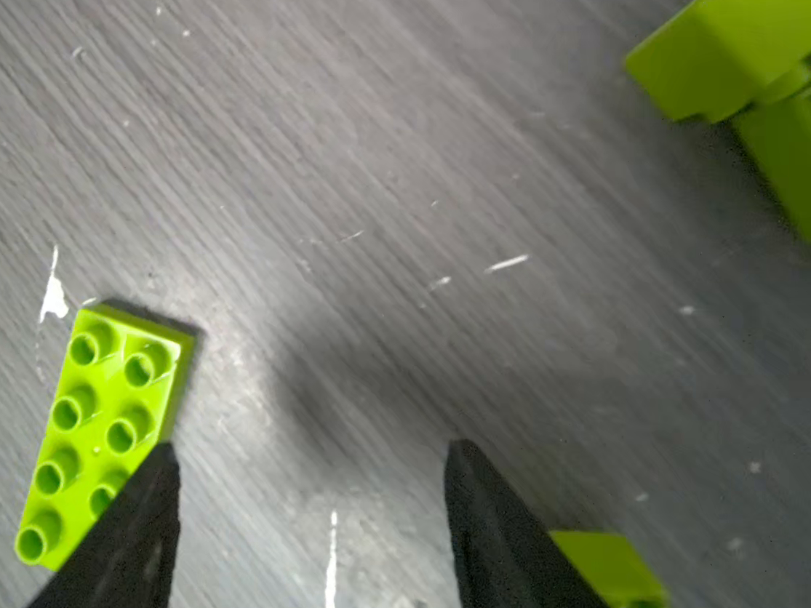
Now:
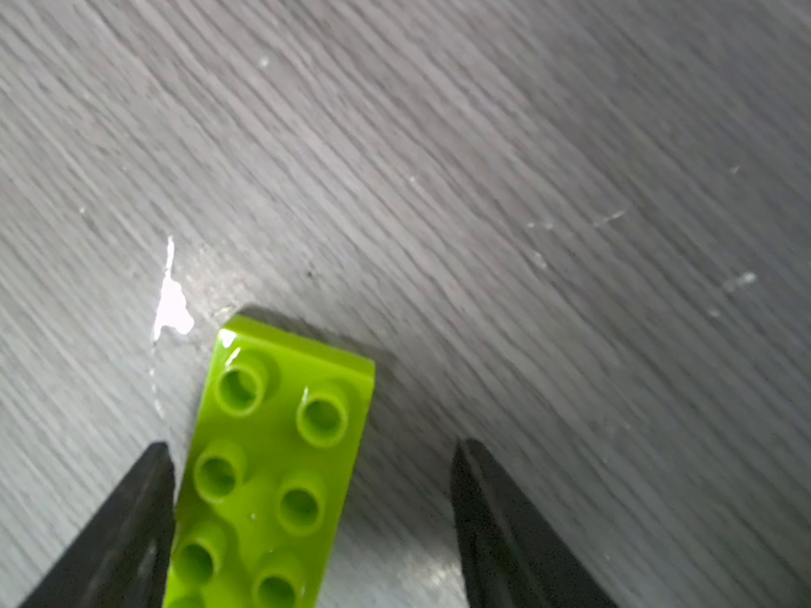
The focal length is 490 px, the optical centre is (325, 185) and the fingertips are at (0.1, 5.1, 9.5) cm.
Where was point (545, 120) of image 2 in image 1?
[311, 167]
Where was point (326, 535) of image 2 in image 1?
[139, 457]
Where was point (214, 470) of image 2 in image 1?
[64, 410]
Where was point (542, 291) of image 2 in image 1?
[308, 288]
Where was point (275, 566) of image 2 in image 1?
[102, 480]
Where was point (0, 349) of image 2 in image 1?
out of view
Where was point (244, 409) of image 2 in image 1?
[86, 365]
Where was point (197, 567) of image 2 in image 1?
[48, 484]
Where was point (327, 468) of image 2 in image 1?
[143, 409]
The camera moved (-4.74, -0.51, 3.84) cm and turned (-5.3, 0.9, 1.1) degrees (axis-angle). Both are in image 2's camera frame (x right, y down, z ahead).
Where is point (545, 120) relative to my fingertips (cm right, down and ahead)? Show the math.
Match in image 1: (311, 167)
Lens distortion: small
Without the rotation = (311, 167) rotated by (5.3, -0.9, -1.1) degrees = (302, 122)
Shift in x = 302 - 545 = -243 px
Pixels from centre = 302 - 325 = -23 px
Depth = (focal length * move right - pixels from centre * move ahead) / shift = (490 * (-4.74) - (-23) * 3.84) / (-243) = (-2322.6 - (-88.32)) / (-243) = -2234.28 / (-243) = 9.2 cm
Right of the camera = (x - centre x) * depth / focal length = (545 - 325) * 9.2 / 490 = 4.1 cm
Down from the camera = (y - centre y) * depth / focal length = (120 - 185) * 9.2 / 490 = -1.2 cm
From the fingertips = (right, down, depth) - fingertips = (4.1, -1.2, 9.2) - (0.1, 5.1, 9.5) = (4.0, -6.3, -0.3) cm
If I closed now, would that point be between the fingertips? no
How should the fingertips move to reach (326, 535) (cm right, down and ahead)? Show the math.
Match in image 1: (139, 457)
Lens distortion: small
Without the rotation = (139, 457) rotated by (5.3, -0.9, -1.1) degrees = (143, 405)
Shift in x = 143 - 326 = -183 px
Pixels from centre = 143 - 325 = -182 px
Depth = (focal length * move right - pixels from centre * move ahead) / shift = (490 * (-4.74) - (-182) * 3.84) / (-183) = (-2322.6 - (-698.88)) / (-183) = -1623.72 / (-183) = 8.9 cm
Right of the camera ~ 0.0 cm
Down from the camera ~ 5.9 cm
From the fingertips = (right, down, depth) - fingertips = (0.0, 5.9, 8.9) - (0.1, 5.1, 9.5) = (-0.1, 0.8, -0.6) cm
If I closed now, would that point be between the fingertips? yes
